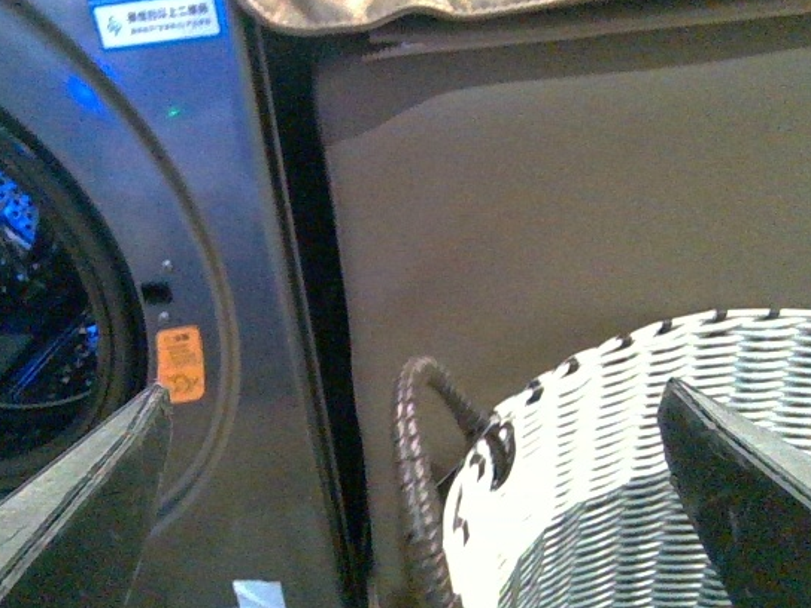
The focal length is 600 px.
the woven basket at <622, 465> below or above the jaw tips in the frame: below
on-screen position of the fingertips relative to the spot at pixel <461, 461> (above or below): above
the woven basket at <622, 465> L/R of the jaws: right
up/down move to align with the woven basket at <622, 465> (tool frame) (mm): down 242
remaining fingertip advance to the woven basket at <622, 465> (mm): 196
